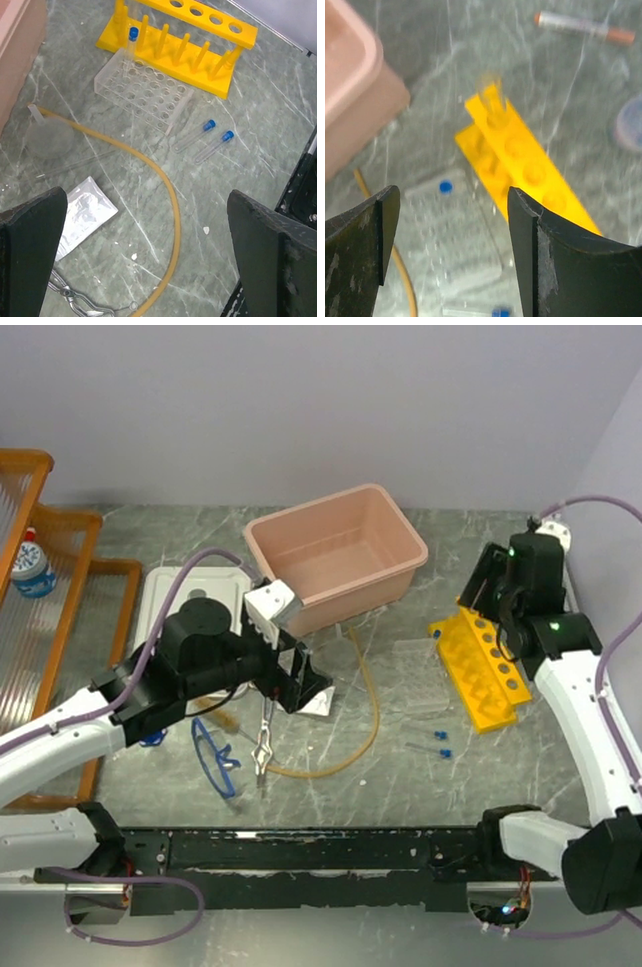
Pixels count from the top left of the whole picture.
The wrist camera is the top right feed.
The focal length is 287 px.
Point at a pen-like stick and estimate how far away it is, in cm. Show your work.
Position in the image: (581, 26)
Endpoints: (534, 17), (634, 38)
Span in the image = √((634 − 534)² + (38 − 17)²) = 102 px
True span ≈ 12.4 cm
Distance = focal length × true span / span in the image = 287 × 12.4 / 102 = 34.9 cm
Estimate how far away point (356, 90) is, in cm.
26.7
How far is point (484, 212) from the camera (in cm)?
36.5
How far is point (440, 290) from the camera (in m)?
0.368
